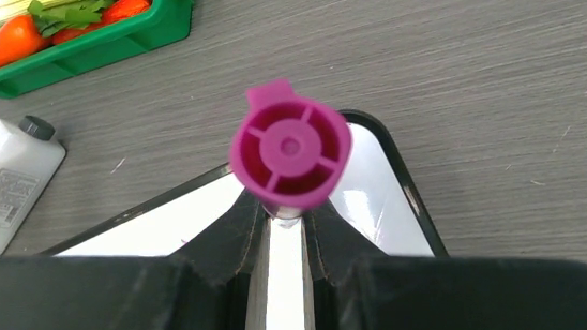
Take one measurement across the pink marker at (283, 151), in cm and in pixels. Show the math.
Real size ~ 1.6 cm
Edge pixels: (256, 195), (314, 101)
Apparent size = sqrt((314 - 256)**2 + (195 - 101)**2) = 110 px
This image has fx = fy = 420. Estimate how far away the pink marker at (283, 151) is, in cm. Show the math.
Distance = focal length * real size / apparent size = 420 * 1.6 / 110 = 6.1 cm
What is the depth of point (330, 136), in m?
0.063
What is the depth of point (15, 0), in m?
0.490
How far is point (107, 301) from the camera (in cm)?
3.2
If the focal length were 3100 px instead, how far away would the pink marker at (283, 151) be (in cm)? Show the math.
Distance = focal length * real size / apparent size = 3100 * 1.6 / 110 = 45.1 cm
